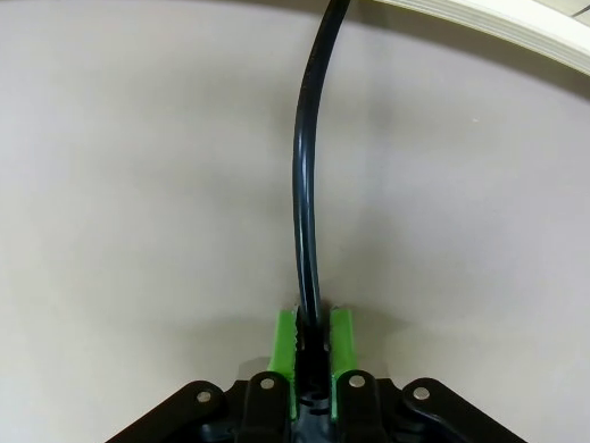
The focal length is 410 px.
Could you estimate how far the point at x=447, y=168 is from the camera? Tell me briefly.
Close to 14.4 centimeters.
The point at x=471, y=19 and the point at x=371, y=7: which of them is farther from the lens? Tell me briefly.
The point at x=371, y=7, I'd say.
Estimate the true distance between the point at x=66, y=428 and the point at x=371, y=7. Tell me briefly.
~25.2 centimeters
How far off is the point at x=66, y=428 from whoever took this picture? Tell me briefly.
About 18.1 centimeters.
